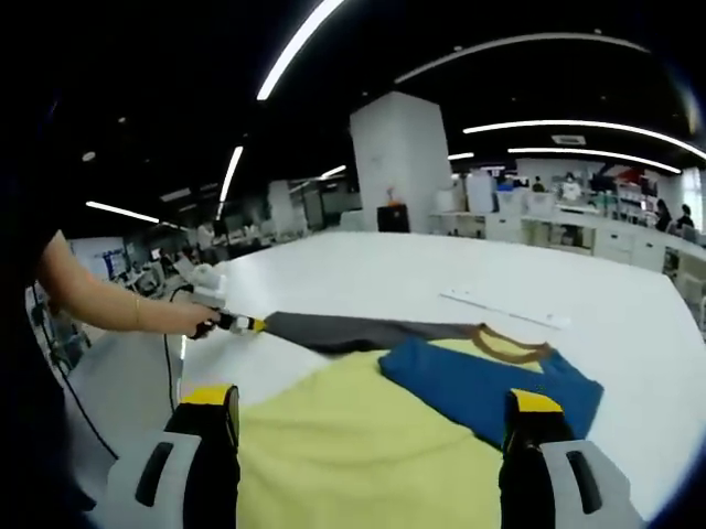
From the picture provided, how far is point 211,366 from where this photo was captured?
1.178 ft

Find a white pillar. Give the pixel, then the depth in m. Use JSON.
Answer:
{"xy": [404, 166], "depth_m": 2.699}

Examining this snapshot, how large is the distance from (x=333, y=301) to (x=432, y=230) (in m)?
2.748

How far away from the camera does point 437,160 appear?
301.2 cm

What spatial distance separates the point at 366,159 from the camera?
3.187 metres

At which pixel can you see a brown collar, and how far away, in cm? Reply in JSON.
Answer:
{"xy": [513, 347], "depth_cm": 29.3}

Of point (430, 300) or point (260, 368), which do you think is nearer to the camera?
point (260, 368)

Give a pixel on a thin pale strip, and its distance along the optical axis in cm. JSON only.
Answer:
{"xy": [502, 309], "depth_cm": 40.9}

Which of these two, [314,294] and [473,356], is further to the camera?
[314,294]

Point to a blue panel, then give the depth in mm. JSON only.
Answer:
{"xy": [485, 387], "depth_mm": 234}

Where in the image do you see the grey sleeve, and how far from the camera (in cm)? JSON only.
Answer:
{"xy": [353, 331], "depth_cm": 41.7}

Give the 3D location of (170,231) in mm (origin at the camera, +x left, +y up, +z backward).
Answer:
(4208, 1089, -3673)

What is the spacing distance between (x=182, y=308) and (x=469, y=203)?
259.0cm

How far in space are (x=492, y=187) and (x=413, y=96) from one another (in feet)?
6.292

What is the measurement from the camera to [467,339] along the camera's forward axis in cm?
33.9

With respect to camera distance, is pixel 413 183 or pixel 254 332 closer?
pixel 254 332

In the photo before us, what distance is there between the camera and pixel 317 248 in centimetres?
131.2

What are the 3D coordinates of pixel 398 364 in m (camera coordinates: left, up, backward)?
(-0.045, -0.110, -0.299)

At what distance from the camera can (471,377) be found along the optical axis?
25.5 cm

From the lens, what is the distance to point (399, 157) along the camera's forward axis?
8.847ft

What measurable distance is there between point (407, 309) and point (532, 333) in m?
0.256

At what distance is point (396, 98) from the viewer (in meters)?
2.442
